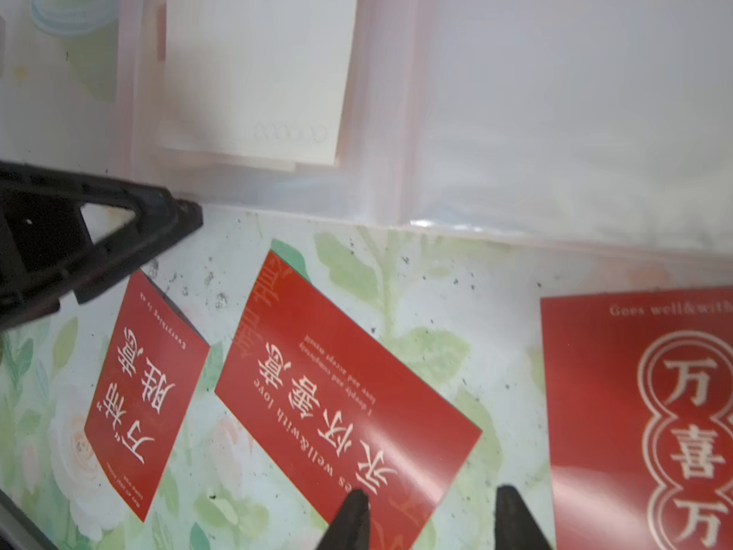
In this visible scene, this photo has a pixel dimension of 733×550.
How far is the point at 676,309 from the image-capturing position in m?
0.119

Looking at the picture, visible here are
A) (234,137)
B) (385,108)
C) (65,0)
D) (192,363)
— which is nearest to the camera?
(385,108)

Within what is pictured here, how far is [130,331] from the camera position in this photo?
303 millimetres

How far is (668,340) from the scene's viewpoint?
0.120 meters

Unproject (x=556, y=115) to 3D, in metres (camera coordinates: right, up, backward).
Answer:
(0.072, 0.056, -0.139)

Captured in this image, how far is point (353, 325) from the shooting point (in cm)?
19.7

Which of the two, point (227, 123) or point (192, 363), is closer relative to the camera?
point (227, 123)

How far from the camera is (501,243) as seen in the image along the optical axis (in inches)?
6.05

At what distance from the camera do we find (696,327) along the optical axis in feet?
0.378

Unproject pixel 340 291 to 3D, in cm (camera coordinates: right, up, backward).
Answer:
(-1.2, -0.8, -20.2)

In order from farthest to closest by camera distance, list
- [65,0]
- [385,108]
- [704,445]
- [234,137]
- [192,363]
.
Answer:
1. [65,0]
2. [192,363]
3. [234,137]
4. [385,108]
5. [704,445]

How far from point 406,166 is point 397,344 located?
7.6cm

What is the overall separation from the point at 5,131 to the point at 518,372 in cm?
48.3

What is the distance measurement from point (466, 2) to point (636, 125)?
0.082m

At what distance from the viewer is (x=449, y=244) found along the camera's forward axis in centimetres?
16.7

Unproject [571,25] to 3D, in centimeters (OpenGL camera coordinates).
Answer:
(7.5, 8.5, -13.4)

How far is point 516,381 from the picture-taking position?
0.151m

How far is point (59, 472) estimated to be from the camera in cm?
37.3

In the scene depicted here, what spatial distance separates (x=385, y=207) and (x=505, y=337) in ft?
0.255

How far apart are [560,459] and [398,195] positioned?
4.85 inches

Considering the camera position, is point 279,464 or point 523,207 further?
point 279,464

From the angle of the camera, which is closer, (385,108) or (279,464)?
(385,108)

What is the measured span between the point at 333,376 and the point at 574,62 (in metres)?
0.167
